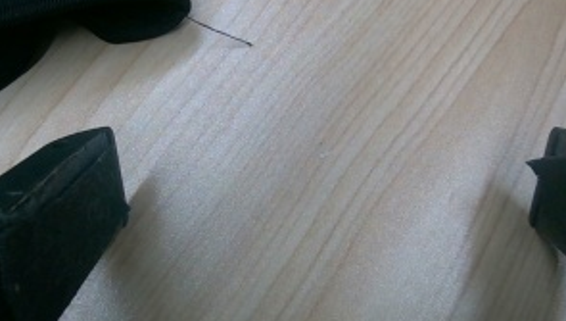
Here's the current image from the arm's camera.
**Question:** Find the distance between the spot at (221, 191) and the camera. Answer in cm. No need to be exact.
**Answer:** 10 centimetres

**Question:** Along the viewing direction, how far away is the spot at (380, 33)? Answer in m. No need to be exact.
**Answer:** 0.11 metres

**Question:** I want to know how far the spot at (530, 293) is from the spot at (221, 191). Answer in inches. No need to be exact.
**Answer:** 3 inches

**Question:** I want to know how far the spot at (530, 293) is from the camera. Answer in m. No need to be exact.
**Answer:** 0.09 metres

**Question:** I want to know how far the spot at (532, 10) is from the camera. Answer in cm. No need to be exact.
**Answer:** 11 centimetres

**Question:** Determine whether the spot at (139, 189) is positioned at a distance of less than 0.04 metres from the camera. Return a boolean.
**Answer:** False

